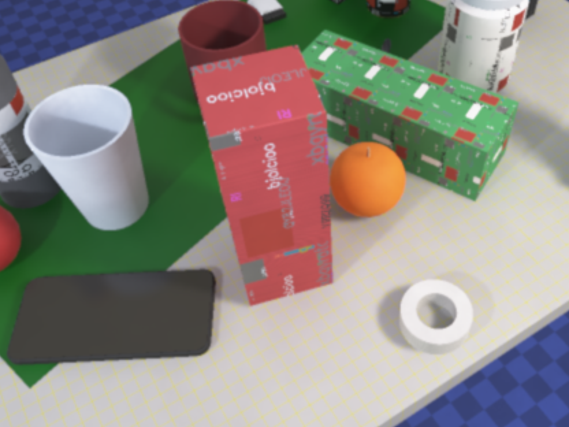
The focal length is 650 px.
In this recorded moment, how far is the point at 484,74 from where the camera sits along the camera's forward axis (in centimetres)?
63.7

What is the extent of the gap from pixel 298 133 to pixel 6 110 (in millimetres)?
277

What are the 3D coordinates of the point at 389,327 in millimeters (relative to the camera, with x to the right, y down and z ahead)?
(84, 92, 519)

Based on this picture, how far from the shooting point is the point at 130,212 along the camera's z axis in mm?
590

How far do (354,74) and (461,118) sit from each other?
0.110 m

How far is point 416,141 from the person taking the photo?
1.886 ft

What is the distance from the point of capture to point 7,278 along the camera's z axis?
57.8 cm

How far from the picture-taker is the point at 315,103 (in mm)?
392

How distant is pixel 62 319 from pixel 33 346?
29mm

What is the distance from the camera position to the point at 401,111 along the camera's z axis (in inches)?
22.33

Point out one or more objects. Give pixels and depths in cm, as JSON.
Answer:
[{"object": "phone", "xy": [114, 318], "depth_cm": 53.6}, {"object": "box", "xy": [271, 169], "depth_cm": 41.5}]

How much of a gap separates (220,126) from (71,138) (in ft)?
0.804

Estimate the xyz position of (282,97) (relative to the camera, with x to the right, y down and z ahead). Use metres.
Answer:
(-0.001, -0.071, 0.397)

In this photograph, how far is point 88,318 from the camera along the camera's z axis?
539 mm

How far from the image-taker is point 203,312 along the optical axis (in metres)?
0.532
